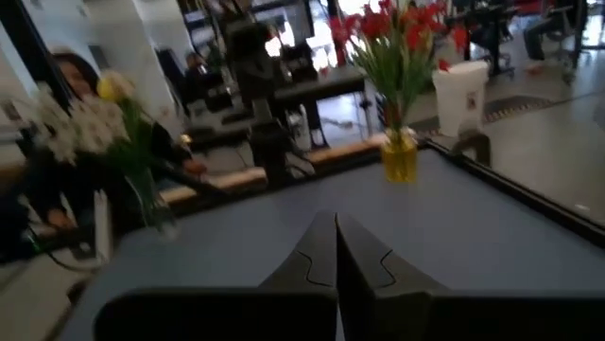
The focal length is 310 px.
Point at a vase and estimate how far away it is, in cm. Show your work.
Pixel: (154, 208)
Opposite edges: (136, 171), (166, 238)
Span in the image = √((166 - 136)² + (238 - 171)²) = 73 px
Real span ≈ 14.9 cm
Depth = focal length · real span / span in the image = 310 · 14.9 / 73 = 63.3 cm
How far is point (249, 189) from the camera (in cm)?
70.7
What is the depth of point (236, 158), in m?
1.098
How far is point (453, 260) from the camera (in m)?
0.406
